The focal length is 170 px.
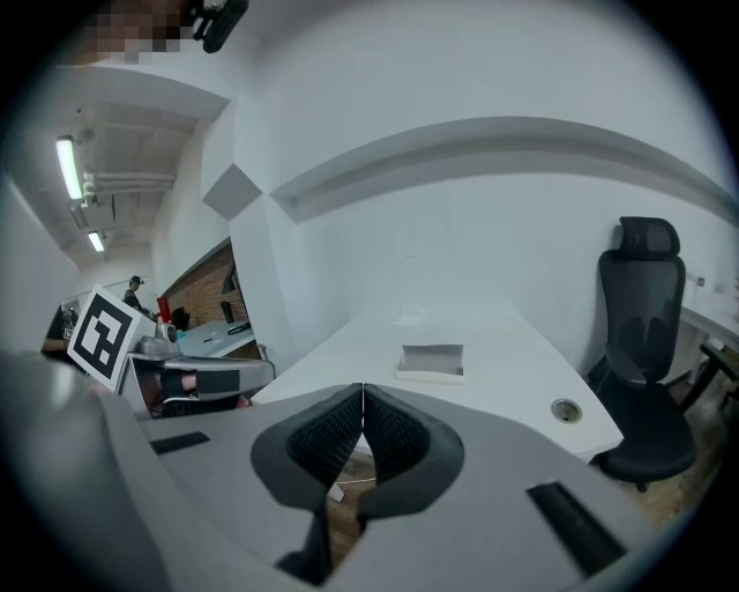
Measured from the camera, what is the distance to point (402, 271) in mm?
746

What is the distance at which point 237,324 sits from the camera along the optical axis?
4.095 ft

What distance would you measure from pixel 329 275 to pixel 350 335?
0.346m

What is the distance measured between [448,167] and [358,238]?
0.494 metres

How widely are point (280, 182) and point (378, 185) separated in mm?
461

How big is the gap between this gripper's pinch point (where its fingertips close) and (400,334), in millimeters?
570

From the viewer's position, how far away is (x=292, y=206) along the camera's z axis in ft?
2.848

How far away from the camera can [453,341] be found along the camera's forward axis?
1.739ft

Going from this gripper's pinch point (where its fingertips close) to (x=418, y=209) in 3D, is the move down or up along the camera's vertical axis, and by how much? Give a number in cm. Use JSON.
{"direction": "up", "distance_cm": 40.6}

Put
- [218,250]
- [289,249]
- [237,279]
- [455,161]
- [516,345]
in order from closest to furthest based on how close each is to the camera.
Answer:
[516,345] → [455,161] → [289,249] → [237,279] → [218,250]

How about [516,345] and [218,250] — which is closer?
[516,345]

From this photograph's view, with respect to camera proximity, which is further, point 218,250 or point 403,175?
point 218,250

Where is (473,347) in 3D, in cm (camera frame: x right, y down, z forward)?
(32.0, 15.7, 47.3)

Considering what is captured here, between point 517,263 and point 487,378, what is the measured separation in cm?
49.6

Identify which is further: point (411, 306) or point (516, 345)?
point (411, 306)

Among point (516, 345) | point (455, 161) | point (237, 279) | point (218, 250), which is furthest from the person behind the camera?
point (218, 250)

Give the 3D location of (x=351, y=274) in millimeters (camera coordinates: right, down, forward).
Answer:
(-84, -104, 844)

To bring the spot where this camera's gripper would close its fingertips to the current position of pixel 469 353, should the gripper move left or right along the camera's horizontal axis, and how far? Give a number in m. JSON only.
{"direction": "right", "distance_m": 0.298}

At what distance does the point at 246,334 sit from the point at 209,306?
1.214m

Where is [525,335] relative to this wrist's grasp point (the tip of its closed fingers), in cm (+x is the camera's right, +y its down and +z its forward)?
(51.4, 7.6, 33.7)

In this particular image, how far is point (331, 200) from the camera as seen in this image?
788mm

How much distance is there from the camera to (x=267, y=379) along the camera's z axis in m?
0.158

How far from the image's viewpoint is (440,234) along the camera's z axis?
2.135 ft

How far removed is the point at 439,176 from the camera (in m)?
0.594

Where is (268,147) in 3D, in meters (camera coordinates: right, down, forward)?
(-0.513, -0.759, 0.659)

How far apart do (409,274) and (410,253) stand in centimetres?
8.9

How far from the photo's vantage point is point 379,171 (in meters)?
0.674
